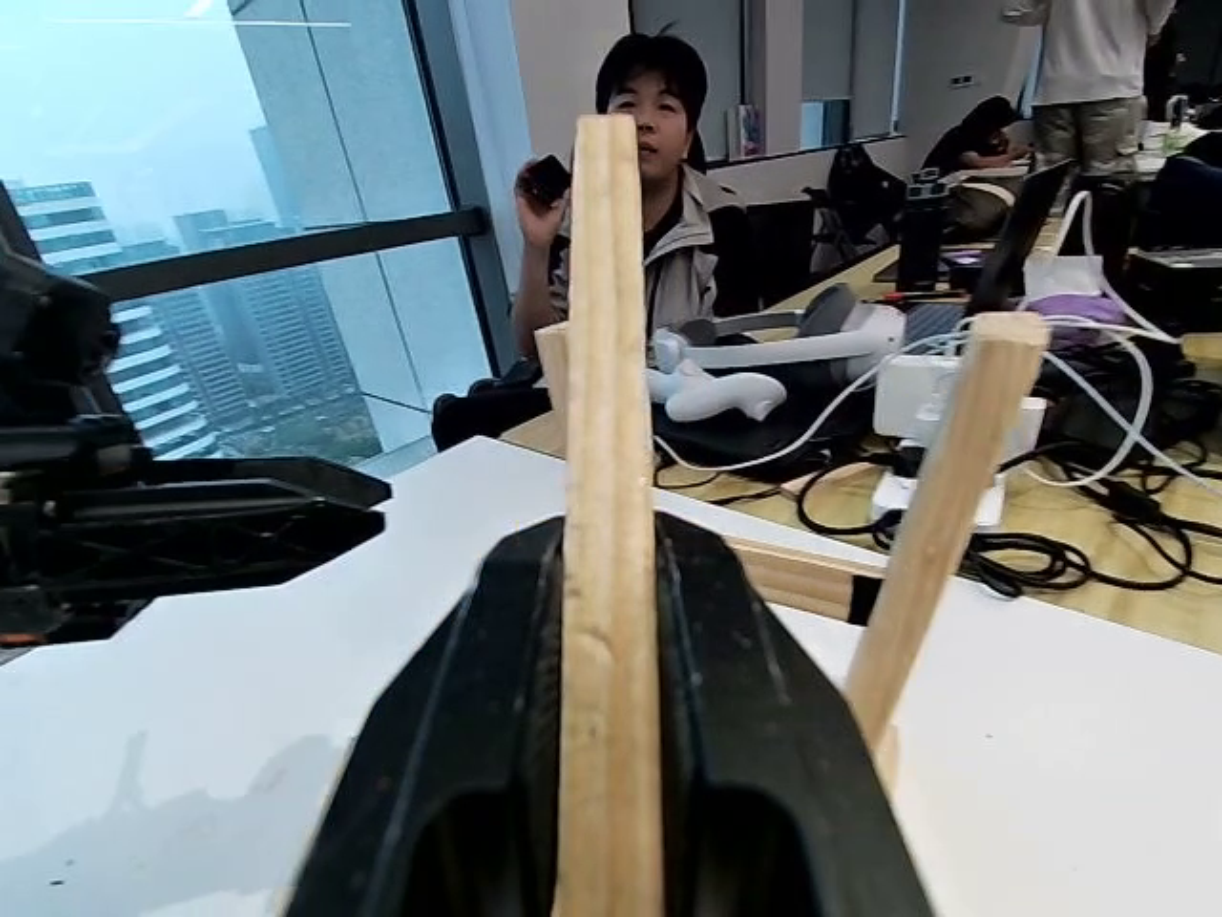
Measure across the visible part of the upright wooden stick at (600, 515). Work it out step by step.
Real span ≈ 1.2 cm
Opposite edges: (566, 515), (653, 515)
Span in pixels = 653 - 566 = 87 px
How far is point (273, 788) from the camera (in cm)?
33.6
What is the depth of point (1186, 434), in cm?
56.1
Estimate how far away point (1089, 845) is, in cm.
26.1
